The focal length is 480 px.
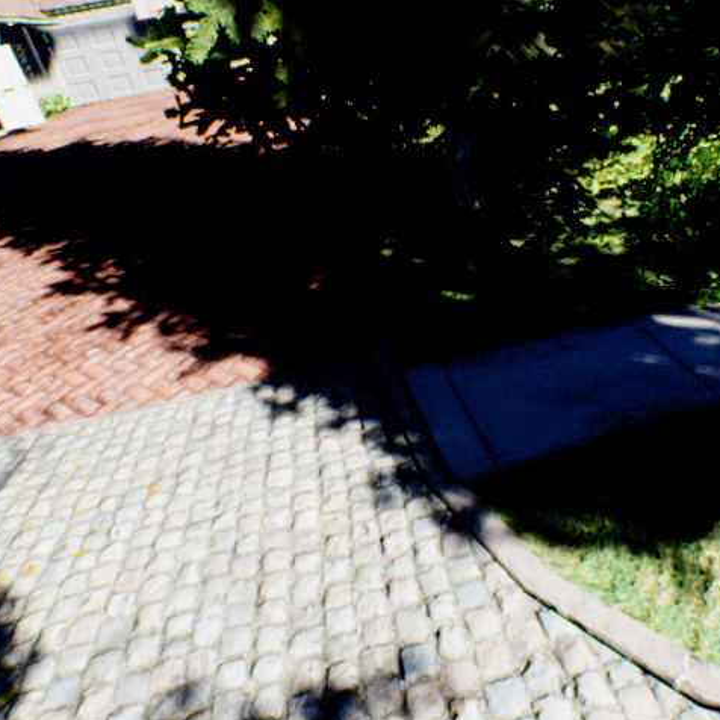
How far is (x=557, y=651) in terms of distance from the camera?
236 cm

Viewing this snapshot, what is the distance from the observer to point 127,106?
1793 centimetres

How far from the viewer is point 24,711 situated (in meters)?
2.64

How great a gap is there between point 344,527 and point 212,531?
859mm

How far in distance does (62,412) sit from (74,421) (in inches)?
9.9

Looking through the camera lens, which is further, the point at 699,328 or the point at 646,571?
the point at 699,328

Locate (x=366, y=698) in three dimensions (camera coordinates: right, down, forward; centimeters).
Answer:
(4, 153, 237)

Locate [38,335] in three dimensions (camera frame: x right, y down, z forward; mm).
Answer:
(-3714, -322, 5789)

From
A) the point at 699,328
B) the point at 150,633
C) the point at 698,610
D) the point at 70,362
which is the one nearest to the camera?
the point at 698,610

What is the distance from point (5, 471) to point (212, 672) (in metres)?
2.75

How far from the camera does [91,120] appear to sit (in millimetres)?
15941

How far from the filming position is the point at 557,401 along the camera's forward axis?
11.6 ft

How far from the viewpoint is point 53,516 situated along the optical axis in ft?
12.0

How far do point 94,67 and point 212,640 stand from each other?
80.7 feet

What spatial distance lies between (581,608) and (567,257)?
3889mm

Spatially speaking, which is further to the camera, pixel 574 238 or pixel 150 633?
pixel 574 238

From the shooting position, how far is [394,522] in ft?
10.0

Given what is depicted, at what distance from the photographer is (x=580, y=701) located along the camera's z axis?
221 centimetres

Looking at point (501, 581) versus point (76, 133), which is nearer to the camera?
point (501, 581)

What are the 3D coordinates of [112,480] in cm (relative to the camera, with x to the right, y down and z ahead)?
(-185, 88, 384)

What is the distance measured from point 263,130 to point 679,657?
4950 millimetres

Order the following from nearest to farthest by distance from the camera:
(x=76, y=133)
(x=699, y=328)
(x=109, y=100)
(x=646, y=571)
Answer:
(x=646, y=571)
(x=699, y=328)
(x=76, y=133)
(x=109, y=100)

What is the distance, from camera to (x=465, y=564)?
9.06ft
